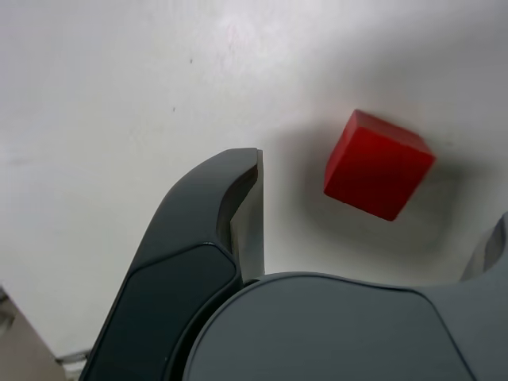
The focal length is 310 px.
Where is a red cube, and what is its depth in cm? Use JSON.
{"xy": [379, 160], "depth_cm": 14.2}
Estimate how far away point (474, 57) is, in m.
0.144
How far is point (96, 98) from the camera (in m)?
0.213
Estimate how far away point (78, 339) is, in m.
0.375
